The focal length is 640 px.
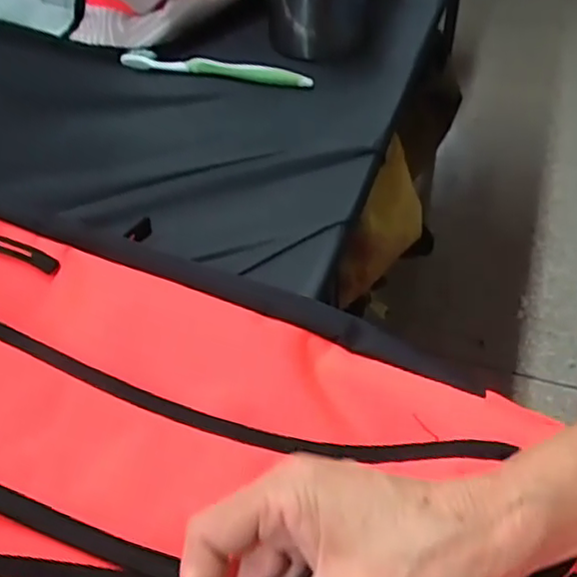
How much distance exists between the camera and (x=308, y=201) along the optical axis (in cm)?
47.1

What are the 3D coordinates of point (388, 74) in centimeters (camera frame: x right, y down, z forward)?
(9.5, -20.2, 60.3)

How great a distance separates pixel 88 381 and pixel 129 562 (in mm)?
89

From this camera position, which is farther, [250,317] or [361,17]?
[361,17]

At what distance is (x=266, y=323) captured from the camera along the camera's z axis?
37.7cm

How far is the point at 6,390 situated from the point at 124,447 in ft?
0.20

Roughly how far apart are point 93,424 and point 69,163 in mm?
308

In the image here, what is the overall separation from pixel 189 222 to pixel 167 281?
0.09 meters

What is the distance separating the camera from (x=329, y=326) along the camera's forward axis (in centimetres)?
37.9

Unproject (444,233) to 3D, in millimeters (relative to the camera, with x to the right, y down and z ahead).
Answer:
(367, -130, 1506)

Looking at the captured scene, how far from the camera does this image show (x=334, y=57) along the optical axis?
0.63m

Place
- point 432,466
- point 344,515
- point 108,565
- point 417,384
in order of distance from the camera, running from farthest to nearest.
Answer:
point 417,384 > point 432,466 > point 108,565 > point 344,515

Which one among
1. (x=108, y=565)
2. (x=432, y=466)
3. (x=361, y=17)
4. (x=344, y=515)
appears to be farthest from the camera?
(x=361, y=17)

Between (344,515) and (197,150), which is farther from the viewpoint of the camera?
(197,150)

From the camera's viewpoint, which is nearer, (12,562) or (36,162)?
(12,562)

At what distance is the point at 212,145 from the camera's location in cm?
55.7

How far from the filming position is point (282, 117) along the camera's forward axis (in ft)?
1.84

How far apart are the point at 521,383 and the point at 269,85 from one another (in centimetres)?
87.7

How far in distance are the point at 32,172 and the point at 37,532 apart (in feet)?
1.15

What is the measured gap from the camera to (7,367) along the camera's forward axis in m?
0.31

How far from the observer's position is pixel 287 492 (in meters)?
0.25

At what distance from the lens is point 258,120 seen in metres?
0.57

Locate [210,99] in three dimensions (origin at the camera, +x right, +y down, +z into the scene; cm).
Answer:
(-7.2, -17.3, 58.9)
